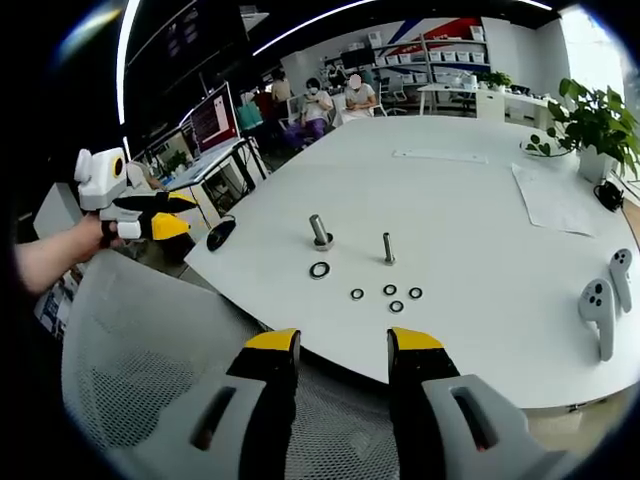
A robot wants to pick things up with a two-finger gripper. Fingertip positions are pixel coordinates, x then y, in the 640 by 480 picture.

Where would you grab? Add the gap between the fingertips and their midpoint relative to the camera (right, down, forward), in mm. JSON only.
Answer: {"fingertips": [[307, 236], [333, 228]], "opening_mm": 48, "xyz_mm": [-28, -8, 367]}

